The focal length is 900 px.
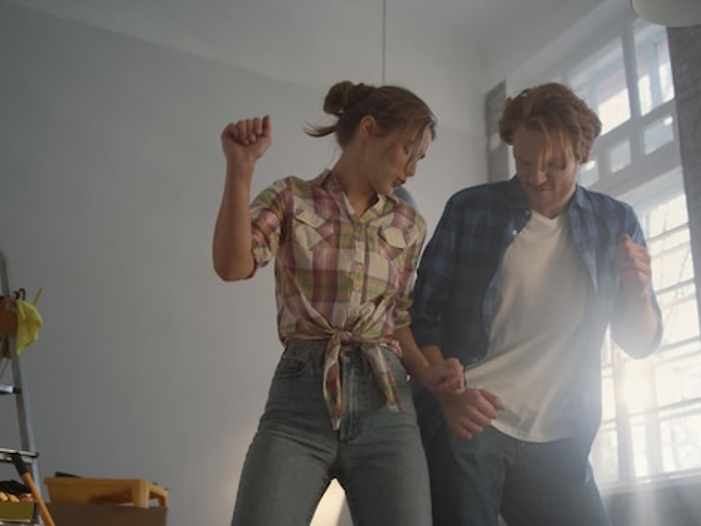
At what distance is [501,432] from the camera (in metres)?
1.68

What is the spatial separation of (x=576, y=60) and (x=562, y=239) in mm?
5668

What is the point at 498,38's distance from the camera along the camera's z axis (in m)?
7.79

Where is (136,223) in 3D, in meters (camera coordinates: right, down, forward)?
(-1.45, -0.27, 6.16)

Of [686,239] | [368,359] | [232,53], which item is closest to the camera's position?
[368,359]

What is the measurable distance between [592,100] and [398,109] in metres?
5.77

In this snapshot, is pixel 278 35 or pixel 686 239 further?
pixel 278 35

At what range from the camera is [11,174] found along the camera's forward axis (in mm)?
5900

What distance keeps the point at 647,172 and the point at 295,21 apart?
10.1 feet

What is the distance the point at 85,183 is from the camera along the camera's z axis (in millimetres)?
6114

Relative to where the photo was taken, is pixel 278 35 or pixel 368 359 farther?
pixel 278 35

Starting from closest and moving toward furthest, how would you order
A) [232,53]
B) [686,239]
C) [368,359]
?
1. [368,359]
2. [686,239]
3. [232,53]

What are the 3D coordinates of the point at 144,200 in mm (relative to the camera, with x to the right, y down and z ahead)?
(-1421, -428, 6234)

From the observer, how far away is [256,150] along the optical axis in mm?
1494

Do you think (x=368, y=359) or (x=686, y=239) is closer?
(x=368, y=359)

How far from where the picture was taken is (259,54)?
701 cm

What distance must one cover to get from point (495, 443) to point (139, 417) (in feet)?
14.7

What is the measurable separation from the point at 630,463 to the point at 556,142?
453cm

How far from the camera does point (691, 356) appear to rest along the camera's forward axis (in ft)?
17.8

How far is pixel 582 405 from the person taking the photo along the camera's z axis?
1.74m

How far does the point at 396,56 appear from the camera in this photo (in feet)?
24.9

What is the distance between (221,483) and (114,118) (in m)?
2.62

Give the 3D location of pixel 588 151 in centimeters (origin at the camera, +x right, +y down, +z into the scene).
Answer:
(49, -23, 182)
